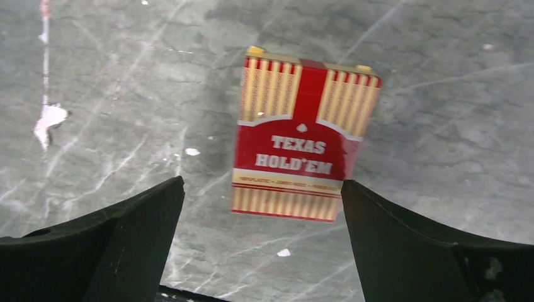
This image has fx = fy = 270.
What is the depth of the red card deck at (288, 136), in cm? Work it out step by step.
True size ≈ 6.4 cm
Edges: (238, 128), (357, 149)
Apparent size = √((357 - 238)² + (149 - 128)²) = 121 px
Depth = focal length × true size / apparent size = 270 × 6.4 / 121 = 14.3 cm
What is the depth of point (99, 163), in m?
0.170
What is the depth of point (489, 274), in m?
0.050
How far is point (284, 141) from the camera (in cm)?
14.2
